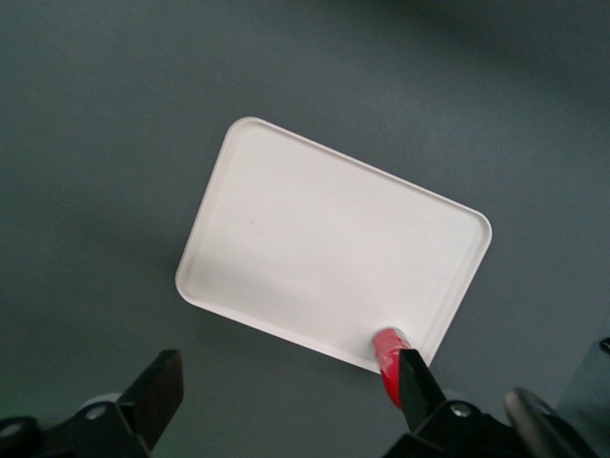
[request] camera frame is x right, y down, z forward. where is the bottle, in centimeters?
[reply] (9.9, 15.2, 45.5)
